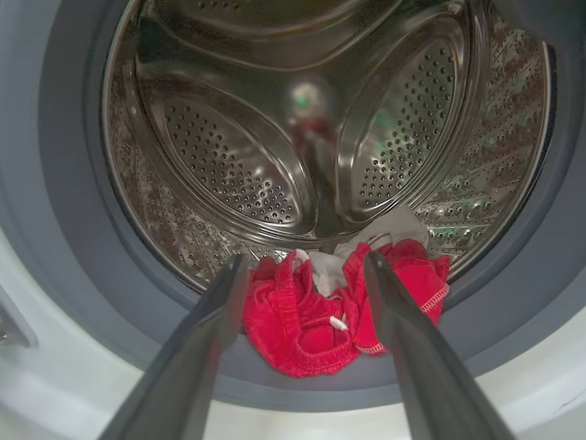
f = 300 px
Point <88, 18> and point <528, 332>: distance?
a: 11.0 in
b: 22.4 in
a: 11.0 in
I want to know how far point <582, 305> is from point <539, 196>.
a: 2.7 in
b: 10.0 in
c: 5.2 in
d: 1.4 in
a: 2.7 in
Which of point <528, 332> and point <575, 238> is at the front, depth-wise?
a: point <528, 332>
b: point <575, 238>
b: point <575, 238>
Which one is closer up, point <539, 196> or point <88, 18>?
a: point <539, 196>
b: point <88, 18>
b: point <88, 18>
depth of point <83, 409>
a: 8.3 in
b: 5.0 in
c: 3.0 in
a: 8.3 in
